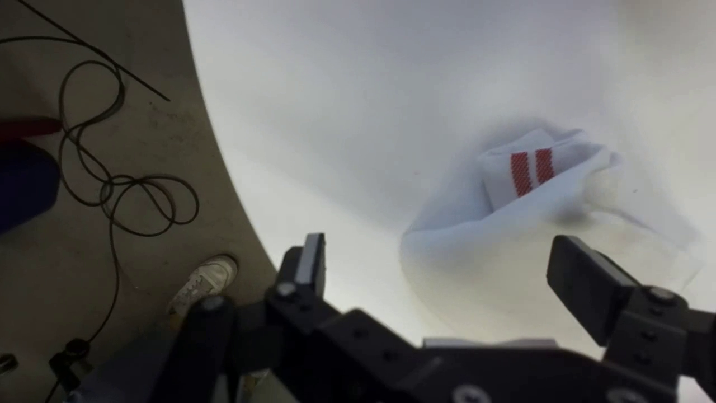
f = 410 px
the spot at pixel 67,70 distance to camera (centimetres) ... 109.3
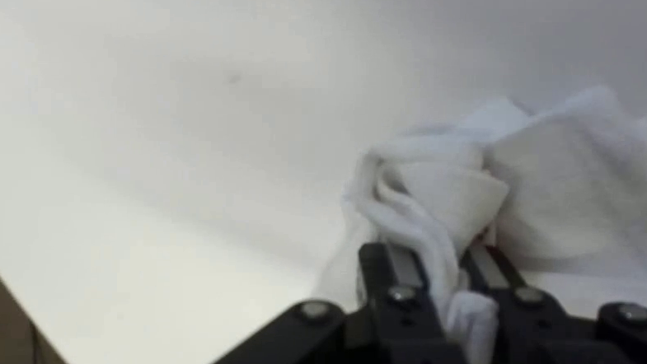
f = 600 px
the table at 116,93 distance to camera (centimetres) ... 19.6
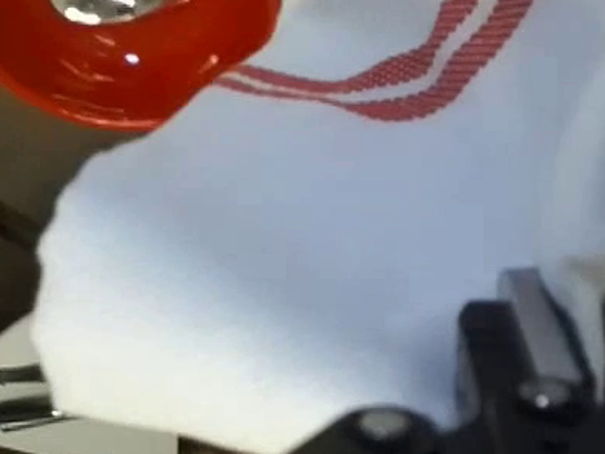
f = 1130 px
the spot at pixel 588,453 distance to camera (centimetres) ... 11.0
